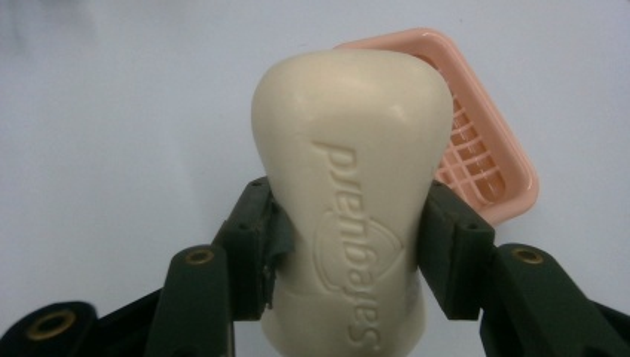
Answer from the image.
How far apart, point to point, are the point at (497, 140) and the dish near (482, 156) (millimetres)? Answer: Around 11 millimetres, point to point.
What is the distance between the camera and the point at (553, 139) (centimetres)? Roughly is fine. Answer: The depth is 21 centimetres.
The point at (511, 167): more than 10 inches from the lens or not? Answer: No.
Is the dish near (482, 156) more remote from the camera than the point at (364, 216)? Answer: Yes.
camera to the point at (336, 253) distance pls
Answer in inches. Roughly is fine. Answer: Close to 3 inches.
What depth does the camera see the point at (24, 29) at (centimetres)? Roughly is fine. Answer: 21 centimetres.
